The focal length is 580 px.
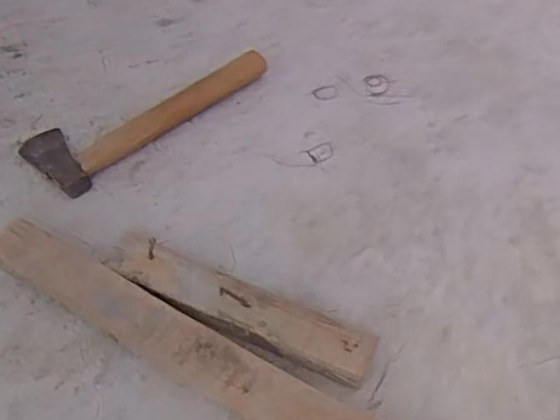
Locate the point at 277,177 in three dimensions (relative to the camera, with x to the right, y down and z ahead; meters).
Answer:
(-0.003, -0.041, 0.739)

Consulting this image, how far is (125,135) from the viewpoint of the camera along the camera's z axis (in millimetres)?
751

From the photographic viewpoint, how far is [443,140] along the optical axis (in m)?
0.781

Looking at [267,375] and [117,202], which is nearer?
[267,375]

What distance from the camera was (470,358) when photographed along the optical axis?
60.3 cm

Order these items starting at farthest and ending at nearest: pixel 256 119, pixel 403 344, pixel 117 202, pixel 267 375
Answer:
pixel 256 119
pixel 117 202
pixel 403 344
pixel 267 375

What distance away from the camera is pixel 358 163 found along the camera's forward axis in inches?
29.75

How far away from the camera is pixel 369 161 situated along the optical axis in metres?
0.758

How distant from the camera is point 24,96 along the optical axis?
812 millimetres

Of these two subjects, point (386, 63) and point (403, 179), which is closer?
point (403, 179)

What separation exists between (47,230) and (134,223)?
0.100 metres

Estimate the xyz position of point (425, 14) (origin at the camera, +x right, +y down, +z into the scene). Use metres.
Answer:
(0.231, -0.310, 0.916)

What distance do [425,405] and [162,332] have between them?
26.9 cm

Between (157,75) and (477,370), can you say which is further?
(157,75)

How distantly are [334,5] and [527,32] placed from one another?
30.9 centimetres

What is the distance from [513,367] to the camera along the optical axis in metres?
0.598

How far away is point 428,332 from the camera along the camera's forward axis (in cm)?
62.2

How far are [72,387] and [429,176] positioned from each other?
487 mm

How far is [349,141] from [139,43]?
13.95 inches

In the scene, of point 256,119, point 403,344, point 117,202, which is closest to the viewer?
point 403,344

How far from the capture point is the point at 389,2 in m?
0.947

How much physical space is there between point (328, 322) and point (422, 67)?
1.474 ft

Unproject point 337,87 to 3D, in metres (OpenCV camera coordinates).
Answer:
(0.082, -0.176, 0.833)
